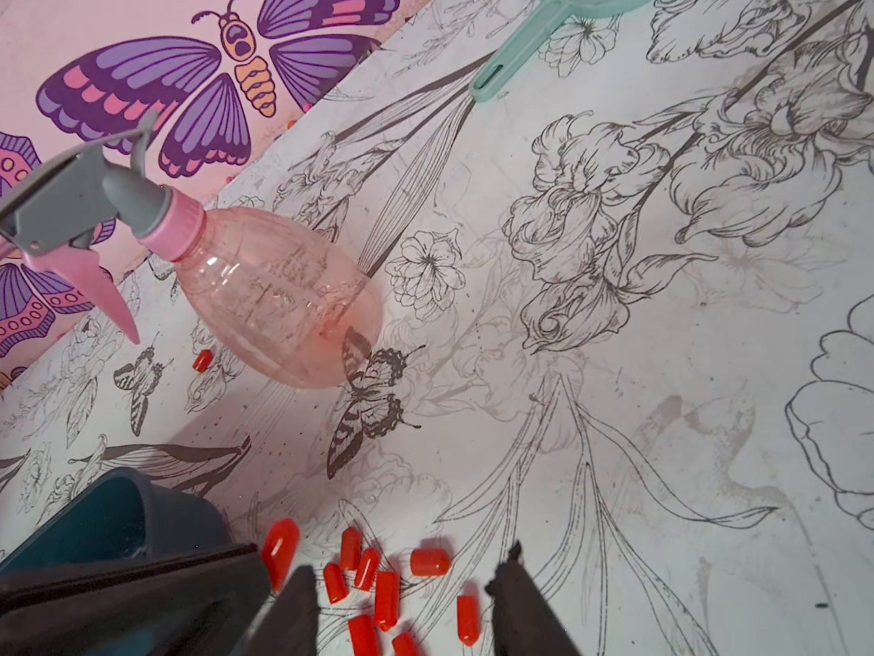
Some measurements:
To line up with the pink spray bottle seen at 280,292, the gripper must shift left.
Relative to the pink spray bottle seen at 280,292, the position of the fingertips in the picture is lower.
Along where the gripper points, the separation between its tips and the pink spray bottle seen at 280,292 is 16.3 centimeters.
